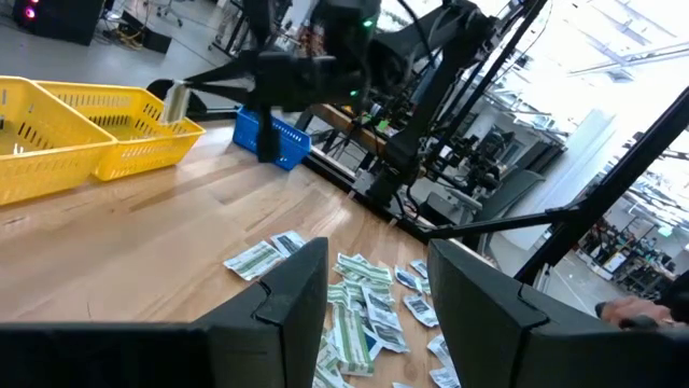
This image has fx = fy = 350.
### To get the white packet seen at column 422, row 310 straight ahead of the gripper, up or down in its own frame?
down

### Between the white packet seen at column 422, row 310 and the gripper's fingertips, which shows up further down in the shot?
the white packet seen at column 422, row 310

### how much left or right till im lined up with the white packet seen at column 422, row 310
right 9.7 centimeters

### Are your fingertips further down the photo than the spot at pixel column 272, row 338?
no

